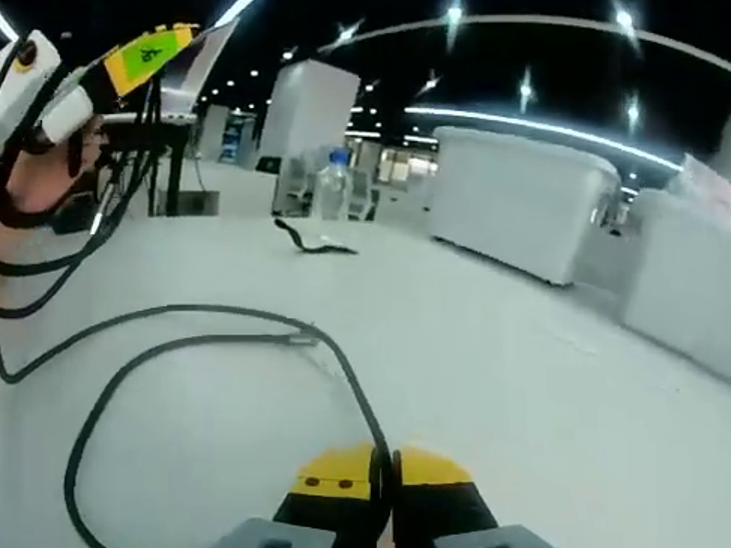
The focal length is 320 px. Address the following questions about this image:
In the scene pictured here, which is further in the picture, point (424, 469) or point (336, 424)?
point (336, 424)

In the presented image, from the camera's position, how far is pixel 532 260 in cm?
58.4

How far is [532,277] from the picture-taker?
0.619 m

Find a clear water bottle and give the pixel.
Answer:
[332,182]

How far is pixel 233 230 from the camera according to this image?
1.515 ft

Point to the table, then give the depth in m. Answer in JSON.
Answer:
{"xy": [533, 370], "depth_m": 0.229}

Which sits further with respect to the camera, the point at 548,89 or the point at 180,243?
the point at 548,89

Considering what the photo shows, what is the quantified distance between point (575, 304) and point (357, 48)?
4751 millimetres

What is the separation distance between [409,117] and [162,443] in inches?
211.90

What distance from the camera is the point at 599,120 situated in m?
3.034

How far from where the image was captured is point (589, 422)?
16.4cm

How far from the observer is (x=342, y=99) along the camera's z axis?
4.516m

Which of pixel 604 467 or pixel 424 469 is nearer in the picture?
pixel 424 469

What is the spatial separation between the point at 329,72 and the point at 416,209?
3.045 metres

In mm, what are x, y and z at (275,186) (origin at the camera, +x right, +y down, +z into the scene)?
(-608, -585, 2019)

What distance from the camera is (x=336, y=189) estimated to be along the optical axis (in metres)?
0.492

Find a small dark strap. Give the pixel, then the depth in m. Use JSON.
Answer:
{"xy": [297, 239], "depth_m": 0.428}

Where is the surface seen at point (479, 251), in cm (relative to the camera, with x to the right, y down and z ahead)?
(25.4, -5.3, 67.7)

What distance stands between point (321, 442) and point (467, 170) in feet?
2.172

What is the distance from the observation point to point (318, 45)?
366.7cm
